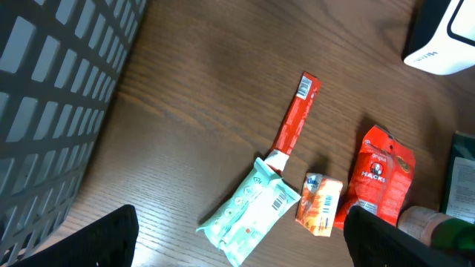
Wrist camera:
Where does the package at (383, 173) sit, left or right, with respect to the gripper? Right.
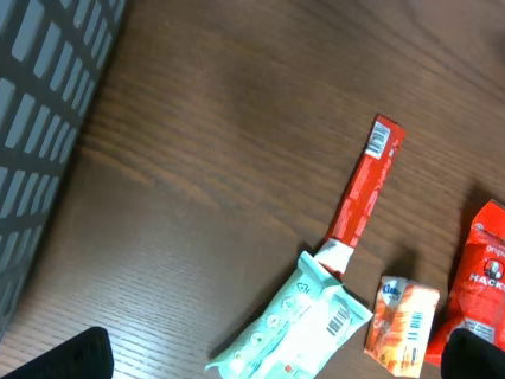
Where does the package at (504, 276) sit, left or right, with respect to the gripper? Right.
